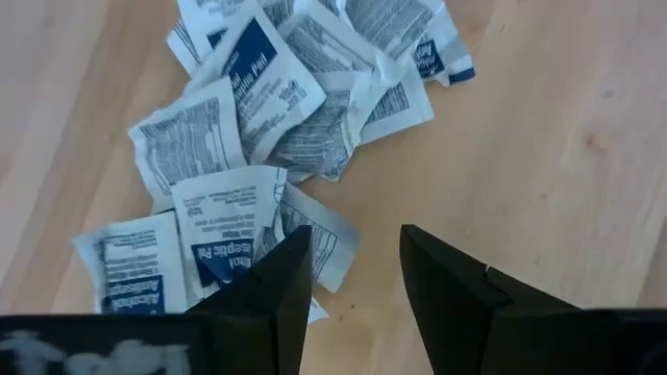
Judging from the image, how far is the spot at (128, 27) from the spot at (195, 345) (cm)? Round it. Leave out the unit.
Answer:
17
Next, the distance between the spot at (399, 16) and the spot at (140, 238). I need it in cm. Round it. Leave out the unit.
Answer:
13
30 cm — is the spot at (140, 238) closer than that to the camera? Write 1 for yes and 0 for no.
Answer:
1
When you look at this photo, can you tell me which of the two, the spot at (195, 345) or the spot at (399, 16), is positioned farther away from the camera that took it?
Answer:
spot at (399, 16)
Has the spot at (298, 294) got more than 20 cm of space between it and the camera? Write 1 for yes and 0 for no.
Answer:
0
